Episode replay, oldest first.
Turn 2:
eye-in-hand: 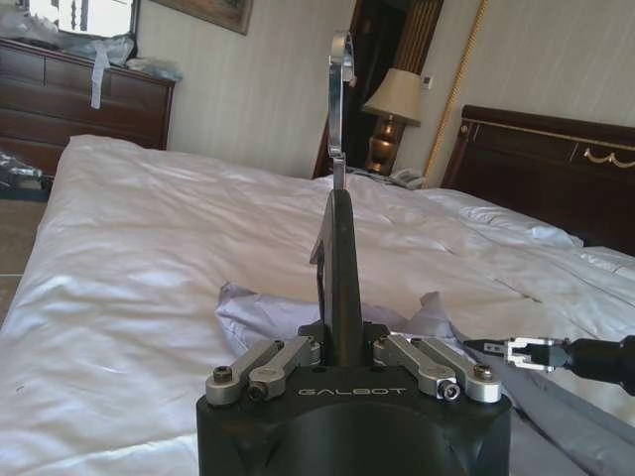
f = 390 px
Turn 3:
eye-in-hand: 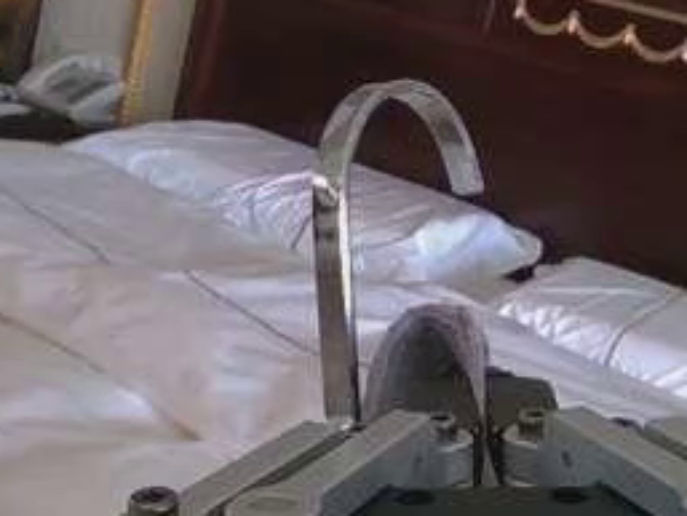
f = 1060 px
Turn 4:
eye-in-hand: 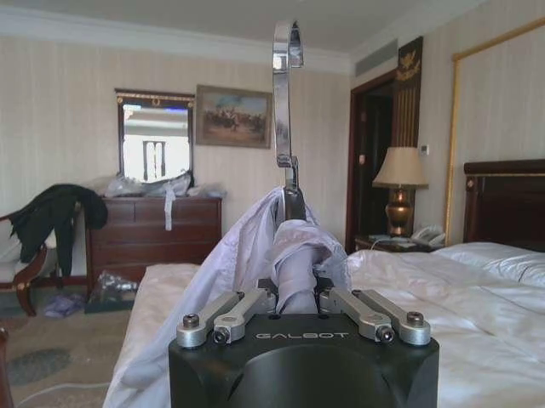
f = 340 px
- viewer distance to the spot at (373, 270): 5.7 ft.
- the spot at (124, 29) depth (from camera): 10.6 ft.
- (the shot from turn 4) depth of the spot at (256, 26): 10.7 ft.
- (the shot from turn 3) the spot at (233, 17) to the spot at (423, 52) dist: 1.7 ft.
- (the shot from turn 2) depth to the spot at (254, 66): 11.5 ft.
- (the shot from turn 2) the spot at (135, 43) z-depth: 9.7 ft.
